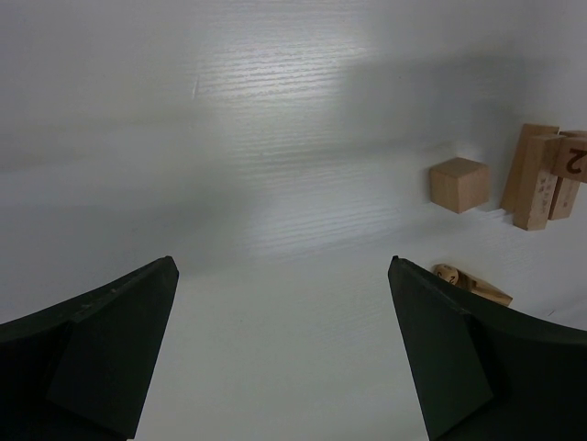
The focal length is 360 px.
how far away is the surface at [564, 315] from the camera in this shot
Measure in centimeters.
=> 43.0
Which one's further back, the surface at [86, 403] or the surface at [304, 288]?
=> surface at [304, 288]
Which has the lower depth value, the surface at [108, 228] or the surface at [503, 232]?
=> surface at [108, 228]
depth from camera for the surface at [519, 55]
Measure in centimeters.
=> 27.0
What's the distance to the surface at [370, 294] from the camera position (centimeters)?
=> 30.0
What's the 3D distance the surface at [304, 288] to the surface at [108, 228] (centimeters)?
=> 14.0
